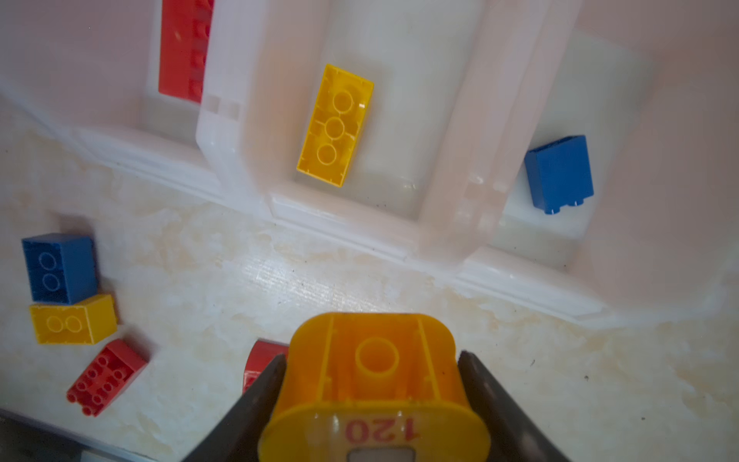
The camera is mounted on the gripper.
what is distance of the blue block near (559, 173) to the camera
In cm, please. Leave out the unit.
17
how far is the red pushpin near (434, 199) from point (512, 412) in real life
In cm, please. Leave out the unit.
Not in the image.
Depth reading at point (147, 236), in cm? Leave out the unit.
21
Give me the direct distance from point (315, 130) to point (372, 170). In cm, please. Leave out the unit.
5
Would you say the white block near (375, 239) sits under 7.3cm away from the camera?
Not in frame.
